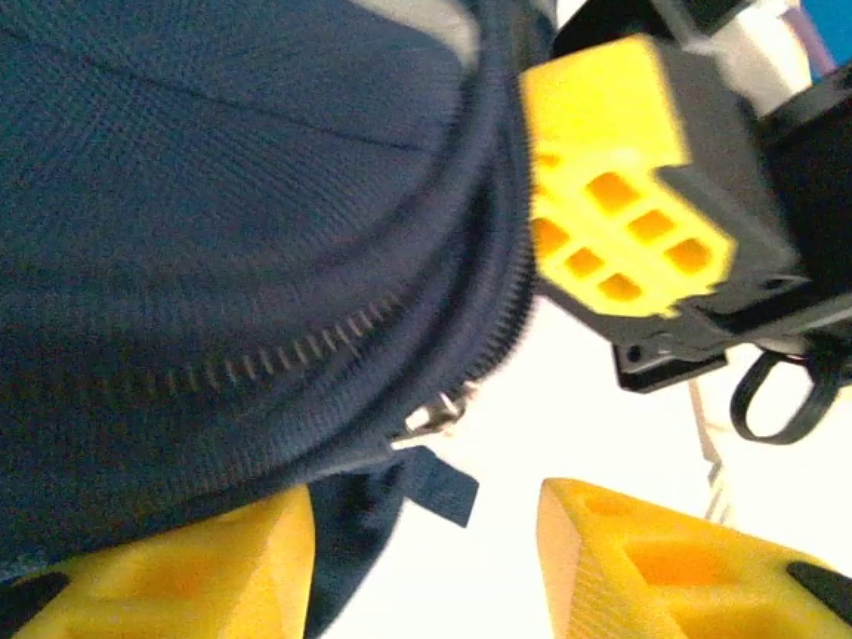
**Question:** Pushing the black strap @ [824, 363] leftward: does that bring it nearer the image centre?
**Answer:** Yes

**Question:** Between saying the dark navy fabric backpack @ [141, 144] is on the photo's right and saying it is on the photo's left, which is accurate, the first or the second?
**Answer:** The second

